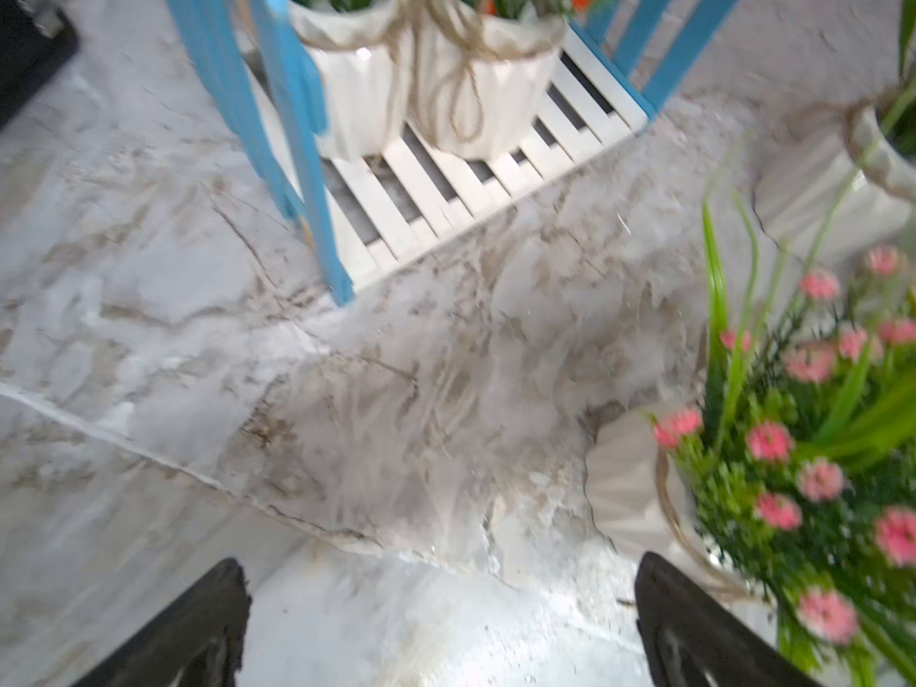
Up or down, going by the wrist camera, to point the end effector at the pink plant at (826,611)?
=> down
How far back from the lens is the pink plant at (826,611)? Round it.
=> approx. 0.10 metres
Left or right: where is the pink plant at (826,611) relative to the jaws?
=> right
